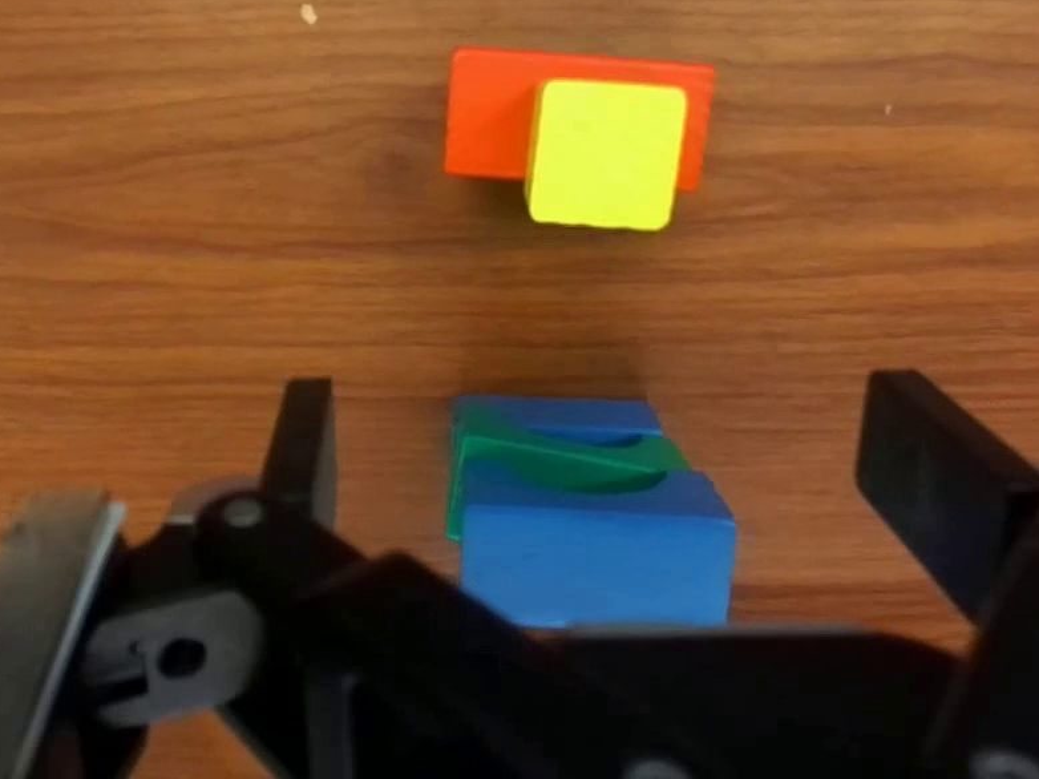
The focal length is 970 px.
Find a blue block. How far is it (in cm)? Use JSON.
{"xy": [575, 557], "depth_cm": 21.1}
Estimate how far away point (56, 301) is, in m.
0.30
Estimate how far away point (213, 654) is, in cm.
11.4
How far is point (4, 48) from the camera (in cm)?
28.6
